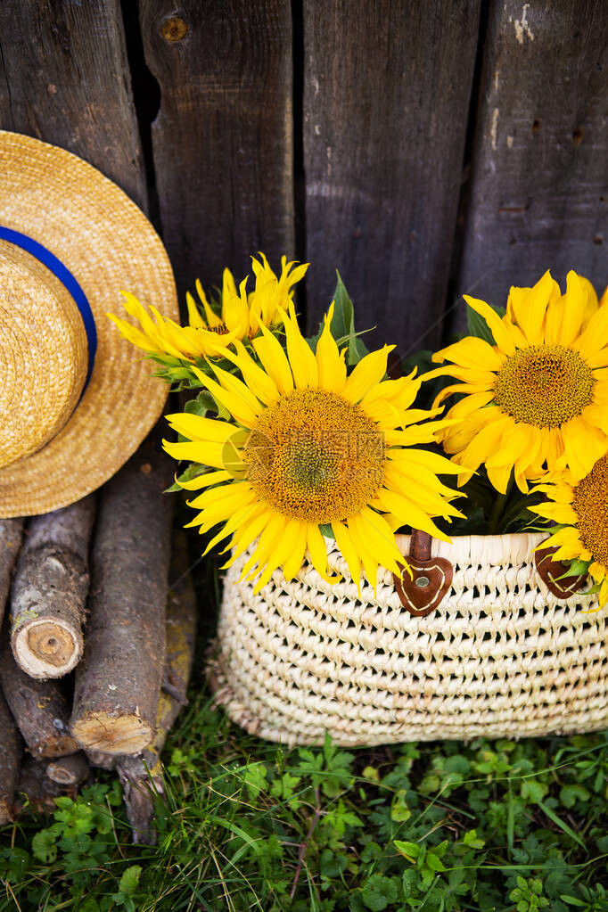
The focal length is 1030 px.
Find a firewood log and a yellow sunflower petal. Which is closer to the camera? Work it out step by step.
Firewood log: at (125, 610), depth ≈ 94.4 cm
Yellow sunflower petal: at (330, 358), depth ≈ 76.8 cm
Comparison: 76.8 < 94.4
Answer: yellow sunflower petal
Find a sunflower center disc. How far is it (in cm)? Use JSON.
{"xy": [315, 457], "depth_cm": 76.8}
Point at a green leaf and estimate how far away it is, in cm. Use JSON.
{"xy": [343, 325], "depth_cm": 88.2}
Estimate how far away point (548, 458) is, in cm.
80.0
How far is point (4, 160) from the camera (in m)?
0.931
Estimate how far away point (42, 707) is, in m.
0.920
